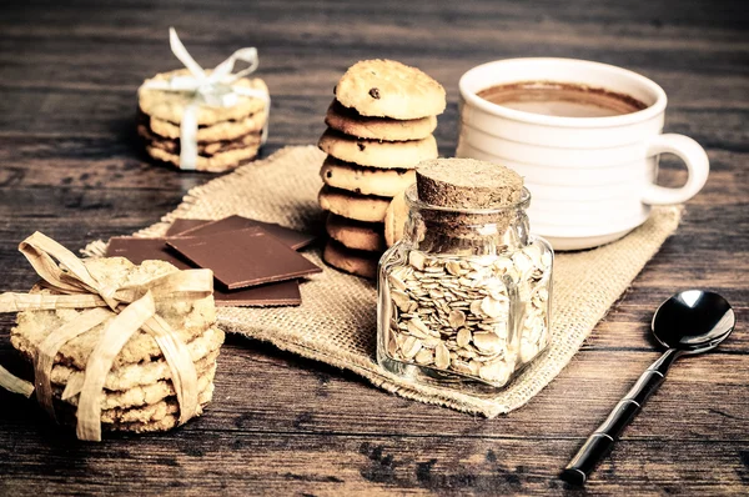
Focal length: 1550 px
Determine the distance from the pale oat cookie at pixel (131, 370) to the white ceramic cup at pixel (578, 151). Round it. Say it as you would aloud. Twenty-three centimetres
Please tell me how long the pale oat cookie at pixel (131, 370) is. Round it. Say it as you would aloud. Seven centimetres
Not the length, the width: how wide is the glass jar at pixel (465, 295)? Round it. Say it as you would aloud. Seven centimetres
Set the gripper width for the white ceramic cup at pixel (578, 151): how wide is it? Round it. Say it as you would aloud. Eight centimetres
